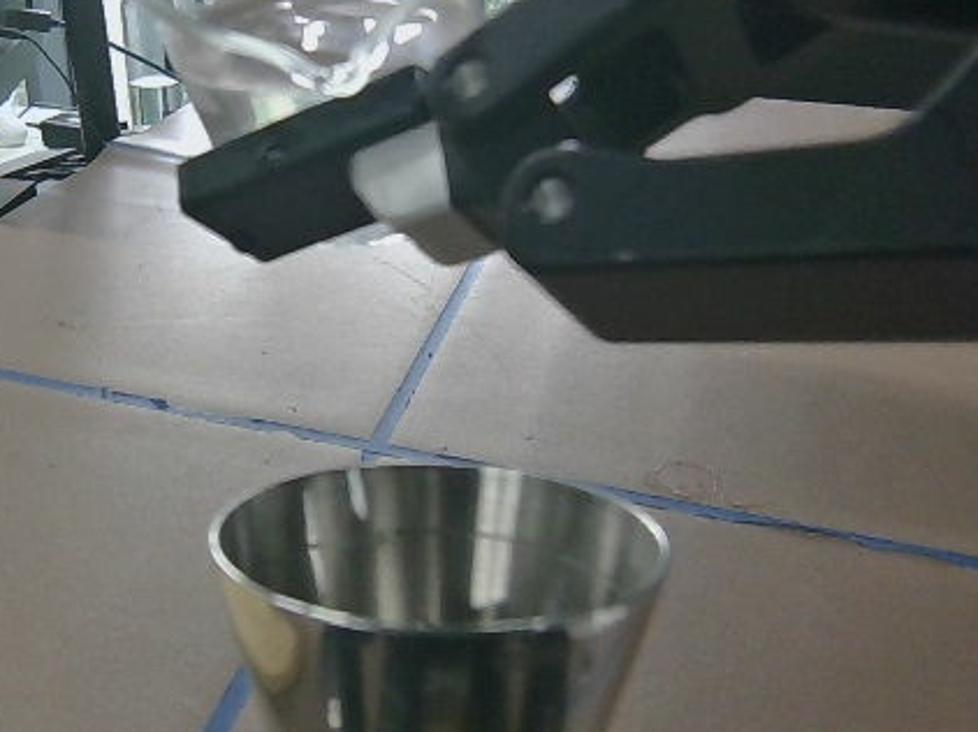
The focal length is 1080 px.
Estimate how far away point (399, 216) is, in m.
0.138
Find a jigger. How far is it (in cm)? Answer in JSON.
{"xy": [487, 691], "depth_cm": 18.5}
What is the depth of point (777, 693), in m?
0.449
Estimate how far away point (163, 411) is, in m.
0.643
